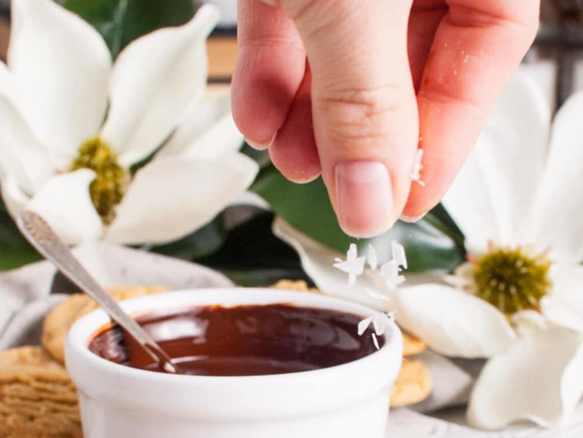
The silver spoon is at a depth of 21 inches.
